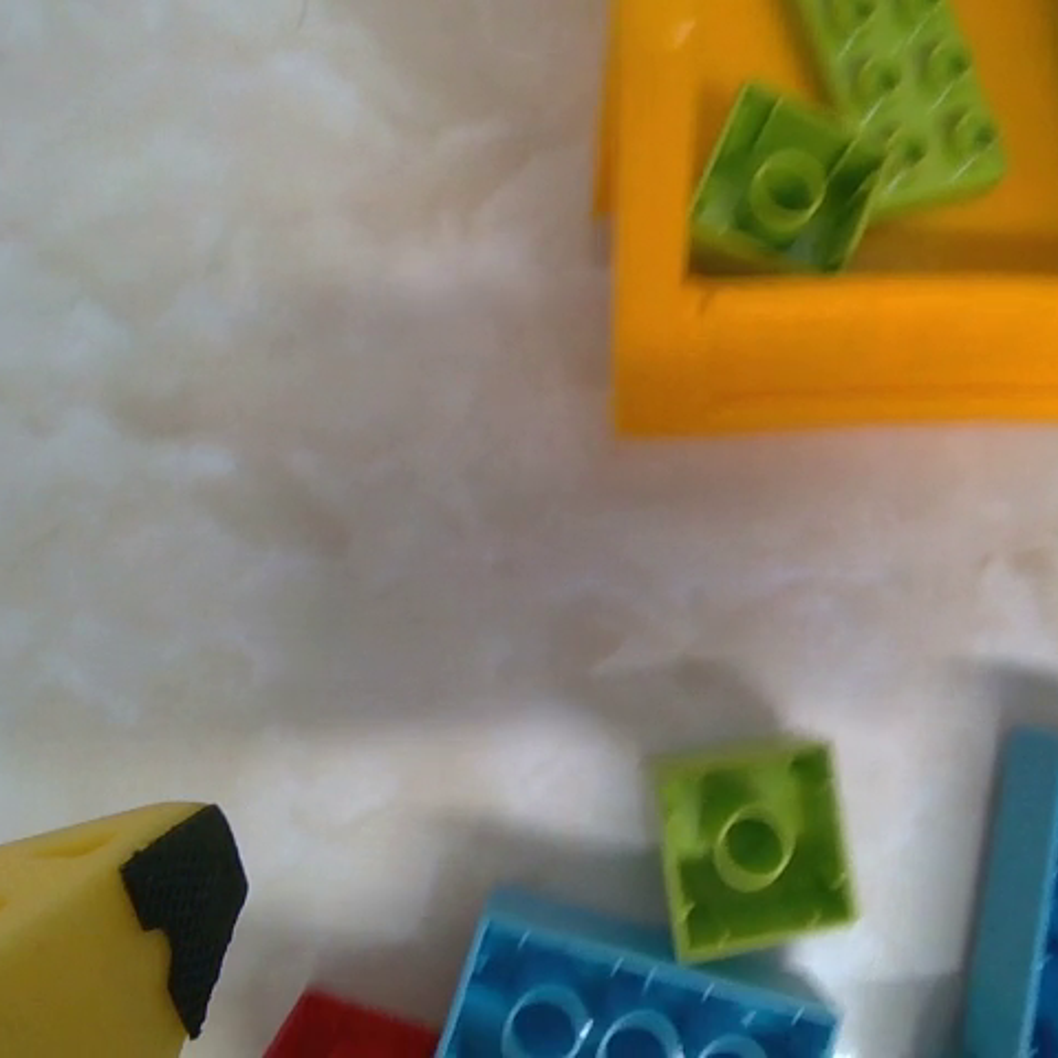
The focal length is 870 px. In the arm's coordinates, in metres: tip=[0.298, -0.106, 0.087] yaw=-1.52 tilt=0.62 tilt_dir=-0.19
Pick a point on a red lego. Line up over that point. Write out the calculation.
Red lego: pixel (327, 1026)
Where the gripper would land: (593, 768)
Gap right in the picture ≈ -0.047 m
Gap up in the picture ≈ -0.043 m
Picture right, in the arm's axes = (cos(yaw), sin(yaw)) = (cos(-1.52), sin(-1.52)) = (0.051, -0.999)
Picture up, in the arm's axes = (-sin(yaw), cos(yaw)) = (0.999, 0.051)
Move = gap right × picture right + gap up × picture up = -0.047 × (0.051, -0.999) + (-0.043) × (0.999, 0.051) = (-0.045, 0.045) m
Goal = tip + move = (0.298, -0.106) + (-0.045, 0.045) = (0.253, -0.061) m
Distance to move = √((-0.045)² + 0.045²) = 0.064 m
Already lined up (within 0.02 m)? 0.064 ≥ 0.02, so no
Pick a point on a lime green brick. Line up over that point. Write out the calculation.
Lime green brick: pixel (752, 836)
Where the gripper would land: (593, 768)
Gap right in the picture ≈ 0.027 m
Gap up in the picture ≈ -0.010 m
Picture right, in the arm's axes = (cos(yaw), sin(yaw)) = (cos(-1.52), sin(-1.52)) = (0.051, -0.999)
Picture up, in the arm's axes = (-sin(yaw), cos(yaw)) = (0.999, 0.051)
Move = gap right × picture right + gap up × picture up = 0.027 × (0.051, -0.999) + (-0.010) × (0.999, 0.051) = (-0.009, -0.027) m
Goal = tip + move = (0.298, -0.106) + (-0.009, -0.027) = (0.289, -0.133) m
Distance to move = √((-0.009)² + (-0.027)²) = 0.028 m
Already lined up (within 0.02 m)? 0.028 ≥ 0.02, so no
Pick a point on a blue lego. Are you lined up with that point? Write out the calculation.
Blue lego: pixel (563, 981)
Where the gripper would land: (593, 768)
Gap right in the picture ≈ -0.007 m
Gap up in the picture ≈ -0.033 m
Picture right, in the arm's axes = (cos(yaw), sin(yaw)) = (cos(-1.52), sin(-1.52)) = (0.051, -0.999)
Picture up, in the arm's axes = (-sin(yaw), cos(yaw)) = (0.999, 0.051)
Move = gap right × picture right + gap up × picture up = -0.007 × (0.051, -0.999) + (-0.033) × (0.999, 0.051) = (-0.033, 0.005) m
Goal = tip + move = (0.298, -0.106) + (-0.033, 0.005) = (0.265, -0.101) m
Distance to move = √((-0.033)² + 0.005²) = 0.033 m
Lined up (within 0.02 m)? 0.033 ≥ 0.02, so no
